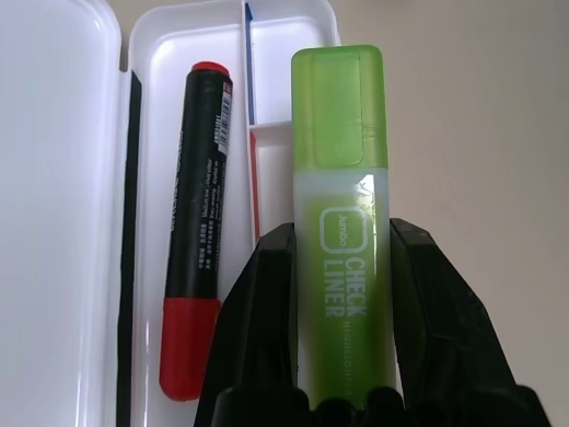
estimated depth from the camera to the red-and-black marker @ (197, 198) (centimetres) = 15.6
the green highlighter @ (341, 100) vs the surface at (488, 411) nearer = surface at (488, 411)
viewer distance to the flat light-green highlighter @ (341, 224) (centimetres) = 10.8
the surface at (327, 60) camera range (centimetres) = 11.4
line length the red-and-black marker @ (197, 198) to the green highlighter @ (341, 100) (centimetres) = 6.8
